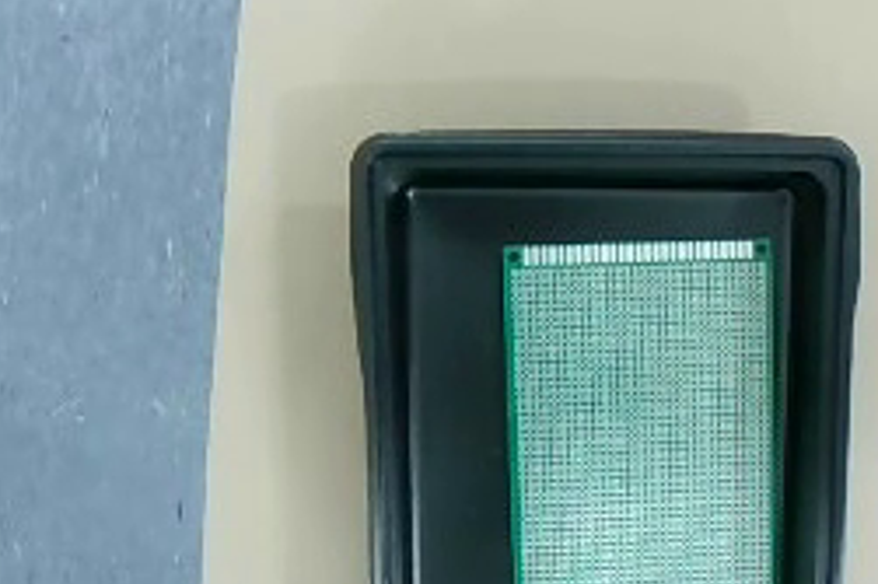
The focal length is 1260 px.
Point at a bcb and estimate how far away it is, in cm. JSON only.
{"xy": [641, 438], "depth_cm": 37.1}
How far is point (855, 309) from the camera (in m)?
0.37
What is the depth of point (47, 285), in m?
1.22
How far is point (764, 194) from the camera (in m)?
0.36
